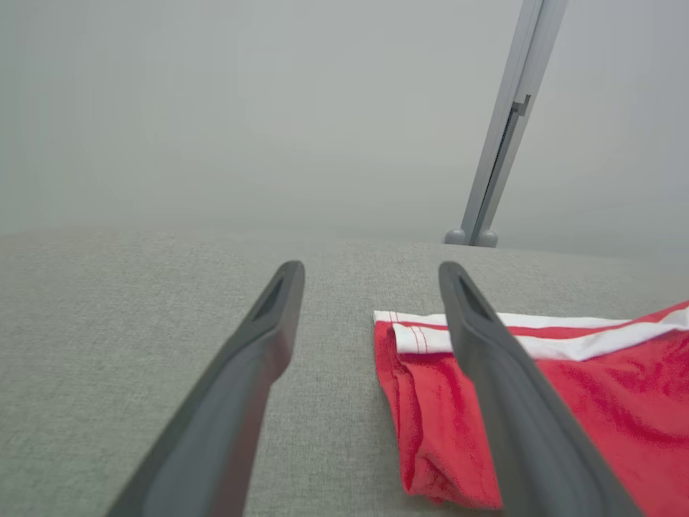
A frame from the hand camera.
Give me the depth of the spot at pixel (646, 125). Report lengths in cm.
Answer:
It's roughly 55.7 cm from the lens.
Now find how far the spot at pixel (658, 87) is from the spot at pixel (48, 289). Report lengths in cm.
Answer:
About 86.1 cm.
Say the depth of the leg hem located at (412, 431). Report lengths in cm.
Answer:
16.3 cm.
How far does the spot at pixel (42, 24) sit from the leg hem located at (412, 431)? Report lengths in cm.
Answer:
I'd say 73.9 cm.
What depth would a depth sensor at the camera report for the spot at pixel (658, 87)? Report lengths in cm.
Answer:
It's about 52.2 cm away.
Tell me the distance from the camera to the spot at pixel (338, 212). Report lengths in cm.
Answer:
That's 67.7 cm.
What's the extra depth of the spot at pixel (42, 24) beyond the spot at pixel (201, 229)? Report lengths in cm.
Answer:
Roughly 12.9 cm.
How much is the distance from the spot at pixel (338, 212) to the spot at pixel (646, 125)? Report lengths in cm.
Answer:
That's roughly 58.2 cm.
